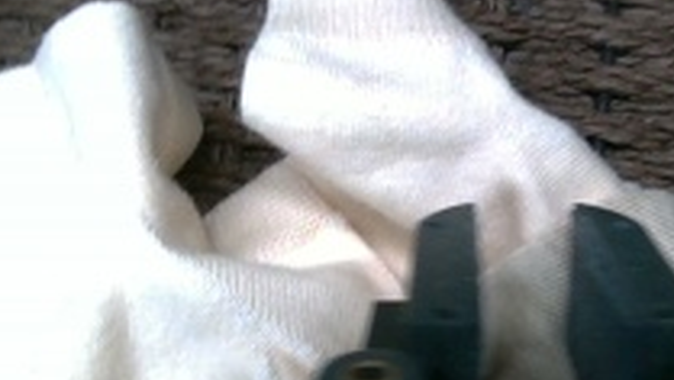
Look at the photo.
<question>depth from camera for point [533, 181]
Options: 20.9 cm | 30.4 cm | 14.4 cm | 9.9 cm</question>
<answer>9.9 cm</answer>
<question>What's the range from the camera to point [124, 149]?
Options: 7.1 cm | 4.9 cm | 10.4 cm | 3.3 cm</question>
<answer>10.4 cm</answer>
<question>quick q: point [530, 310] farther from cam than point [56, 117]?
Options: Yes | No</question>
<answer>No</answer>
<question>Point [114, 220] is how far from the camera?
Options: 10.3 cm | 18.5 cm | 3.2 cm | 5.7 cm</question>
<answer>10.3 cm</answer>
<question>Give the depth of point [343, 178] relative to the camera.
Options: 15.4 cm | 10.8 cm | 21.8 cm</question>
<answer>10.8 cm</answer>
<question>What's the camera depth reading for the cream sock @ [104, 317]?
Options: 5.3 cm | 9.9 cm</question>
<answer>9.9 cm</answer>
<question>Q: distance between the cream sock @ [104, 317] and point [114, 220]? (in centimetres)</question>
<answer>1.3 cm.</answer>
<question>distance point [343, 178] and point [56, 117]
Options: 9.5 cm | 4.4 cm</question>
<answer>4.4 cm</answer>
